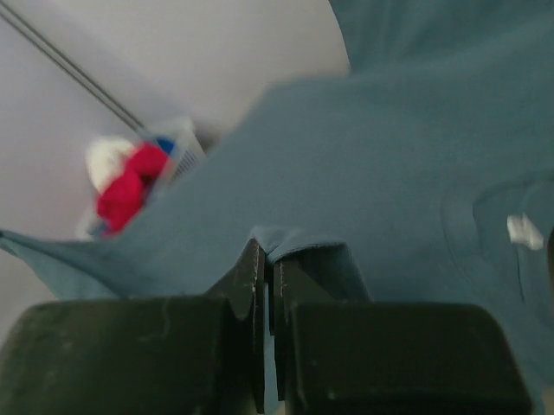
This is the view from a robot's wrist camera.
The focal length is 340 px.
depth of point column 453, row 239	0.297 meters
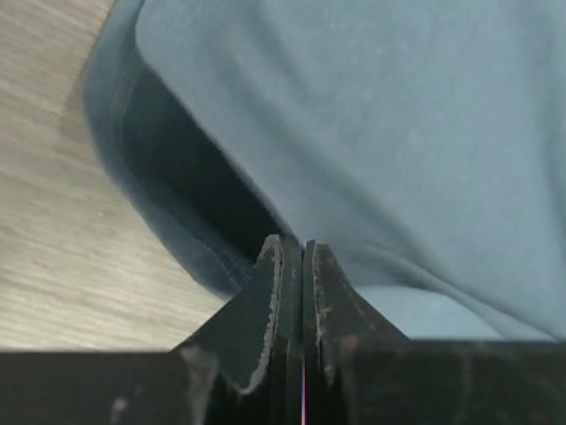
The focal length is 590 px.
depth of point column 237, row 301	0.103 meters
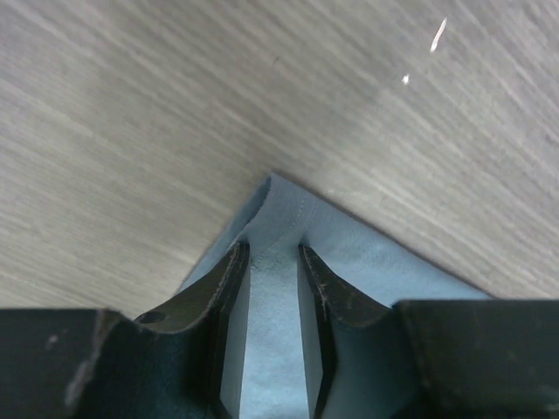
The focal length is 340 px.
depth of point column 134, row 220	0.142 meters
